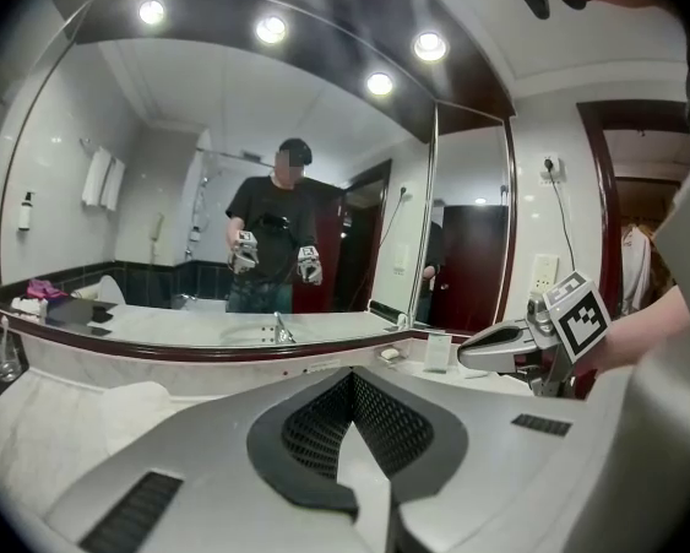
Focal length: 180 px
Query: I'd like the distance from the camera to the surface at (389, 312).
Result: Roughly 114.4 cm.
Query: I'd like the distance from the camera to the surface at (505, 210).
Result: Roughly 62.0 cm.
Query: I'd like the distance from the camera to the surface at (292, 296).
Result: Roughly 115.1 cm.
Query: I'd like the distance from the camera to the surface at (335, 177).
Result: Roughly 188.8 cm.
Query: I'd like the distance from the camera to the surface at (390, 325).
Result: Roughly 106.8 cm.
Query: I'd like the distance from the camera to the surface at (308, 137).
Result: Roughly 134.3 cm.
